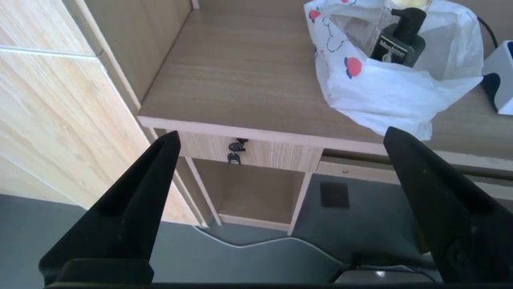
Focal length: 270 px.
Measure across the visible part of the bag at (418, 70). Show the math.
Real size: about 25.3 cm
Edges: (316, 70), (481, 70)
Size in the image = 481 - 316 = 165 px
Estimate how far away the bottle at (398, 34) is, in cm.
38.4
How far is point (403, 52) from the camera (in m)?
0.393
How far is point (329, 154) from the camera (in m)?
0.512
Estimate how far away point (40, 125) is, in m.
0.528
